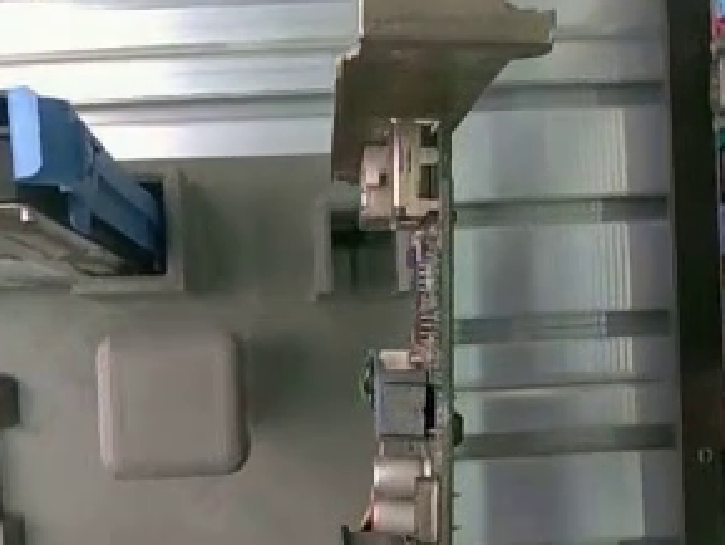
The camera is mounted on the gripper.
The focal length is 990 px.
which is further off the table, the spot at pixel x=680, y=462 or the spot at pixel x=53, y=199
The one that's higher is the spot at pixel x=53, y=199.

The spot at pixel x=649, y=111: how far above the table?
Measured up from the table, the spot at pixel x=649, y=111 is at 0.0 centimetres.

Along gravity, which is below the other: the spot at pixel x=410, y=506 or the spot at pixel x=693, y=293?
Of the spot at pixel x=410, y=506 and the spot at pixel x=693, y=293, the spot at pixel x=693, y=293 is lower.

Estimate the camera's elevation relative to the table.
The camera is 34.3 centimetres above the table.

